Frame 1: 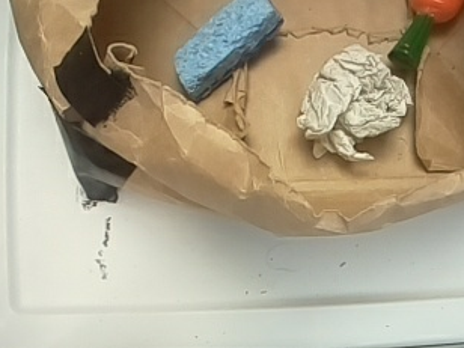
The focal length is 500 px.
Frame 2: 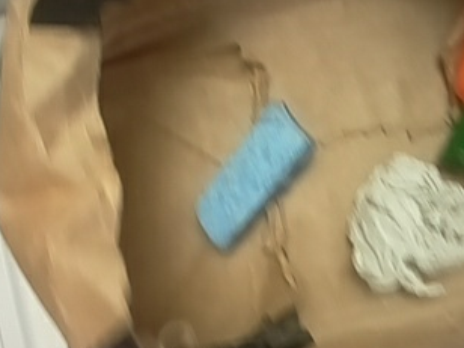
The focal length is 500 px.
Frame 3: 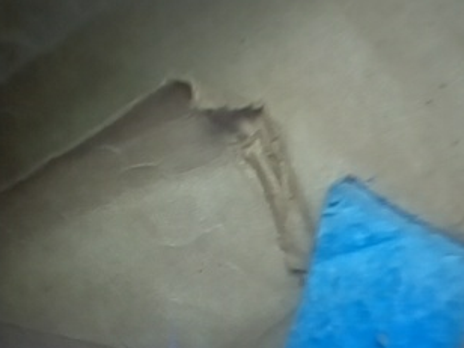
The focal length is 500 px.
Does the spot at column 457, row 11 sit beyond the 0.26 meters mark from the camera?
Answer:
nope
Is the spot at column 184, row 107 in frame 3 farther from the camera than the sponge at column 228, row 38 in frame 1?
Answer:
nope
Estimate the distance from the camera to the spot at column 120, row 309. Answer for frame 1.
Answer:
0.278 meters
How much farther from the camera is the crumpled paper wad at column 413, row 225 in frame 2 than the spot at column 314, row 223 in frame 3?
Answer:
0.114 meters
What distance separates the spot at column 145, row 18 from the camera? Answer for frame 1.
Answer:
0.305 meters
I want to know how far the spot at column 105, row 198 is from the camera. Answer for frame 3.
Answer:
0.104 meters
